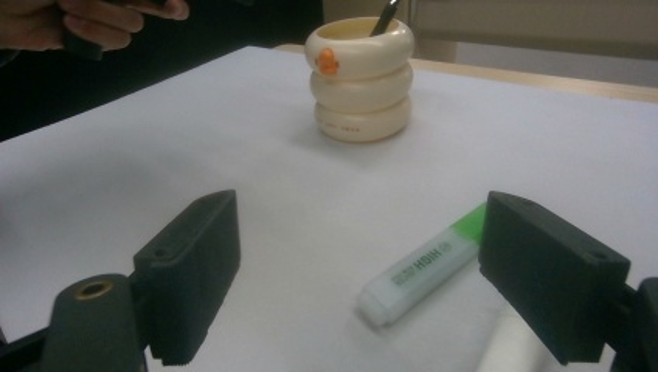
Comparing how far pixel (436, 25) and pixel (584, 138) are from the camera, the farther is pixel (436, 25).
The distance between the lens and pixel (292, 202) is 11 in.
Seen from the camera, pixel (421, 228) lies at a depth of 9 in.
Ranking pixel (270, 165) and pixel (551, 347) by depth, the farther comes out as pixel (270, 165).
